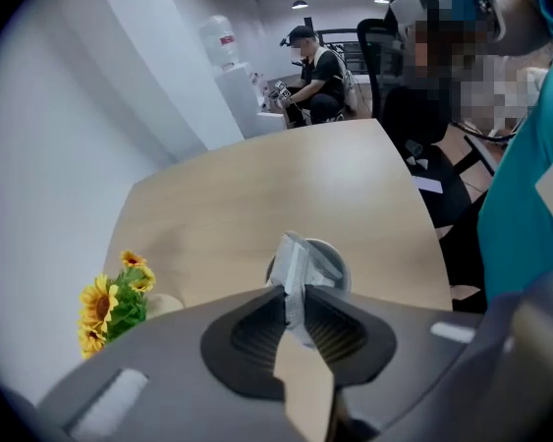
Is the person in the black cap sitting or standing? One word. Sitting
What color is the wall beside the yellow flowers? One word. White
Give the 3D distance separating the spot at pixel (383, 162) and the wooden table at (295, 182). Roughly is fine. 0.18 m.
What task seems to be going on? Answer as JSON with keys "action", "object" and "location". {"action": "holding", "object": "crumpled white paper or tissue", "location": "over a round container on the table"}
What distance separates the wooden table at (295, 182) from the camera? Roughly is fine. 0.27 m.
